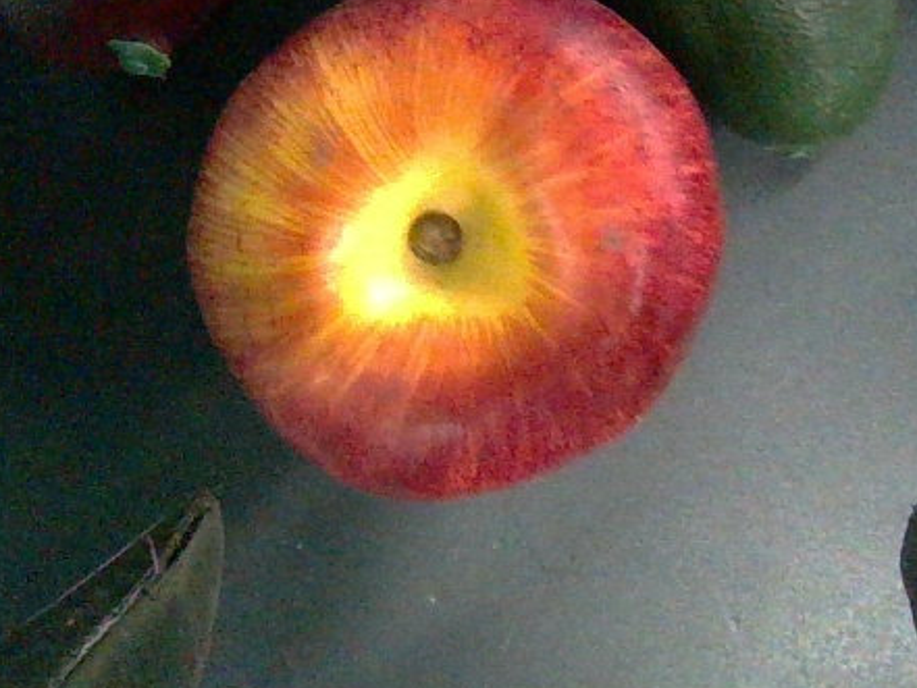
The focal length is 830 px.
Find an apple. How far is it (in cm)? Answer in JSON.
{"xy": [458, 223], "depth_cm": 10.6}
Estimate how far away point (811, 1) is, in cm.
12.8
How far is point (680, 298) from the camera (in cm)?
10.8
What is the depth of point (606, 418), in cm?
11.0
